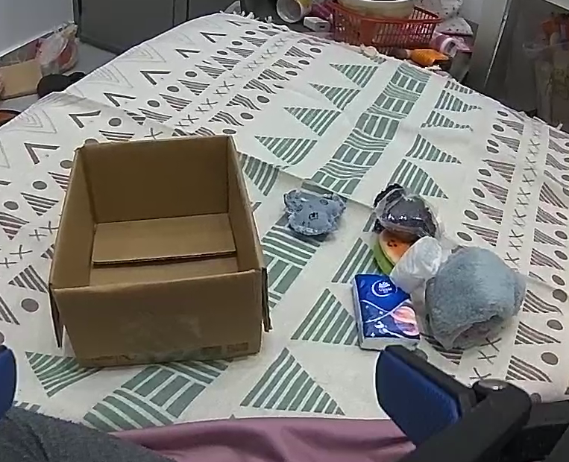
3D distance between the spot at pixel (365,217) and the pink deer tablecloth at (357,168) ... Can't see any pink deer tablecloth.
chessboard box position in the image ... Chessboard box not visible.
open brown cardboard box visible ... Yes.
